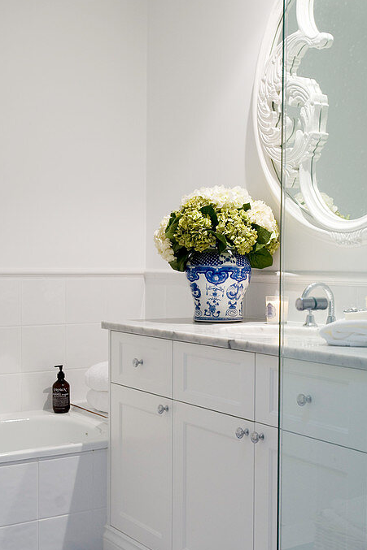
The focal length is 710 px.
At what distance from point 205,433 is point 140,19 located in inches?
87.6

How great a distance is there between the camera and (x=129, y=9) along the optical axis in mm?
3442

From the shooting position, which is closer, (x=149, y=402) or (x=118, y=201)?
(x=149, y=402)

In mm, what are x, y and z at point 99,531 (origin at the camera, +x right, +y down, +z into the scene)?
(-311, 956, 2619)

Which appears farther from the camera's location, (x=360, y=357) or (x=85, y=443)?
(x=85, y=443)

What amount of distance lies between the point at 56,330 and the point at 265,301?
1.04 metres

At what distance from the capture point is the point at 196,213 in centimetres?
240

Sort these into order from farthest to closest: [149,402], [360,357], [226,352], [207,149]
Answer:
[207,149] > [149,402] > [226,352] > [360,357]

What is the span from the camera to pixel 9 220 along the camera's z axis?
10.3 feet

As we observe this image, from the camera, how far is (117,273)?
3398mm

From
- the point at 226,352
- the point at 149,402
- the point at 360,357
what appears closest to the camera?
the point at 360,357

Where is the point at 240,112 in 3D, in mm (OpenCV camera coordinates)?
(230, -652, 2849)

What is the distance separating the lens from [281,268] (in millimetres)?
1091

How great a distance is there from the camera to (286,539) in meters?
1.05

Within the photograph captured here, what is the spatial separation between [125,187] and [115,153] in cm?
17

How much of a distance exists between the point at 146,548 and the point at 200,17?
2.18 m

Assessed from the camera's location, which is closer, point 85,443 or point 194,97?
point 85,443

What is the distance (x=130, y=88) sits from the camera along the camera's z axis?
3458mm

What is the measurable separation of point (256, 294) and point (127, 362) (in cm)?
59

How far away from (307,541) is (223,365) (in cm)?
101

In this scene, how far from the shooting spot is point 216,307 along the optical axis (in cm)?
246

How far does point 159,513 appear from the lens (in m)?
2.27

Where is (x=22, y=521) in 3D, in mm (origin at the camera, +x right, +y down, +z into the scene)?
(-561, 860, 2472)
